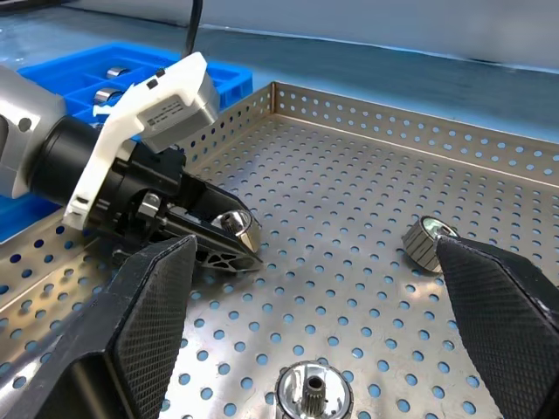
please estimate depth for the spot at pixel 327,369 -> around 16.3 cm
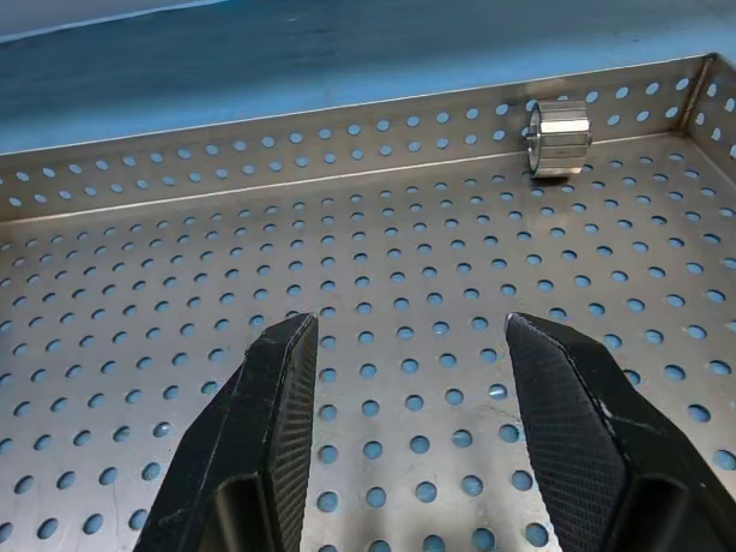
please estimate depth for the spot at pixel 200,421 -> around 6.7 cm
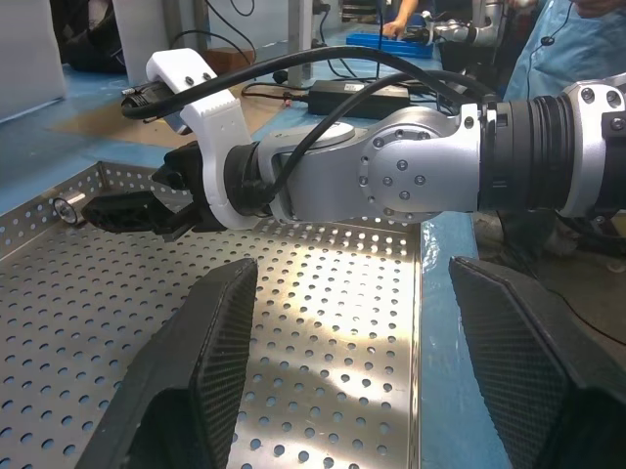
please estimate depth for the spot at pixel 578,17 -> around 101.7 cm
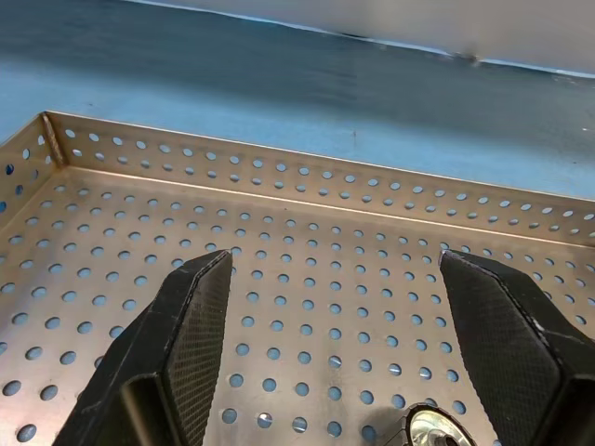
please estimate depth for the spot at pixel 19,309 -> around 17.2 cm
